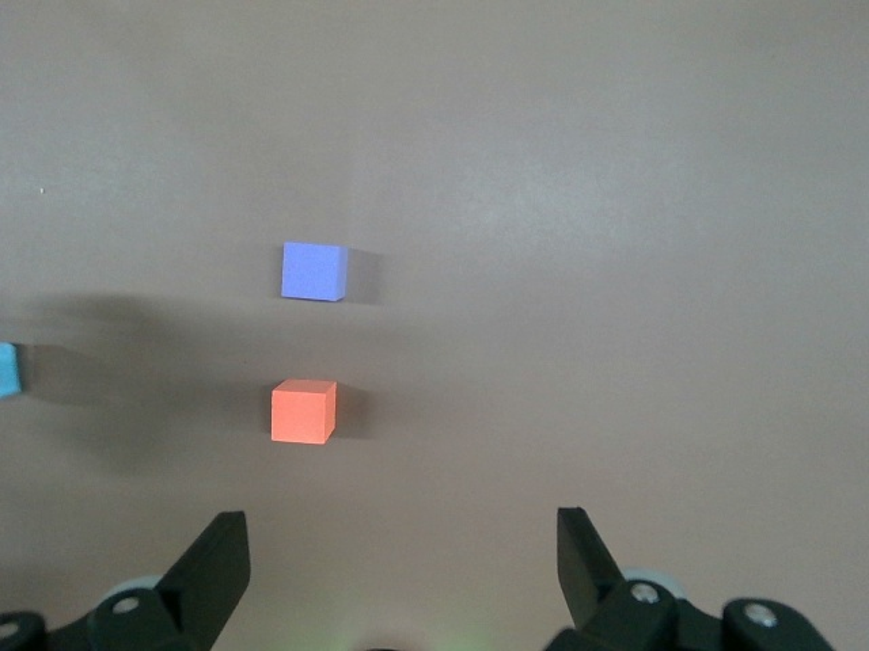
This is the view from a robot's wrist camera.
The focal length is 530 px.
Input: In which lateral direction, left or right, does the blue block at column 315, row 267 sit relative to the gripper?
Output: left
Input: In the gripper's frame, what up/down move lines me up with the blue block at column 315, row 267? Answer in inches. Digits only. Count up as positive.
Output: 3.0
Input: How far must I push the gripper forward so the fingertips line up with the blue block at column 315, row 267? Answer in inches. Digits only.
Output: 16.5
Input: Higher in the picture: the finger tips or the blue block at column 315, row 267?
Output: the blue block at column 315, row 267
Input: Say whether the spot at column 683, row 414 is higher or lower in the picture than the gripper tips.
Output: higher
